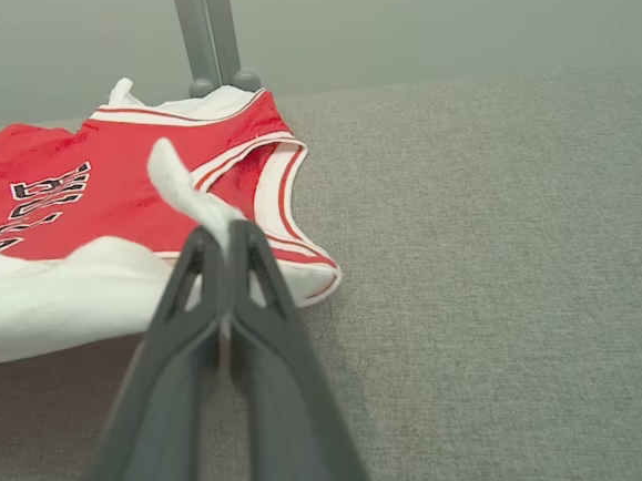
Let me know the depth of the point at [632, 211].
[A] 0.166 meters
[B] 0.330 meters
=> [B]
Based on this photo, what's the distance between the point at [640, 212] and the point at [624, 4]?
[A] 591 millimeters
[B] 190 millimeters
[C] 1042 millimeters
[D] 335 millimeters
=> [A]
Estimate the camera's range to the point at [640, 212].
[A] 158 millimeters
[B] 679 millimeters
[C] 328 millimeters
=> [C]
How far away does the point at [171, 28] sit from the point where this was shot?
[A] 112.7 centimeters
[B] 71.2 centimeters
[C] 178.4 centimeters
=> [B]
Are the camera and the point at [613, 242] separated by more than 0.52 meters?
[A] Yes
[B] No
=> [B]
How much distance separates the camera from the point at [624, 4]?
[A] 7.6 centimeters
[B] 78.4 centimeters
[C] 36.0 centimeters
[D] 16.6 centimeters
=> [B]
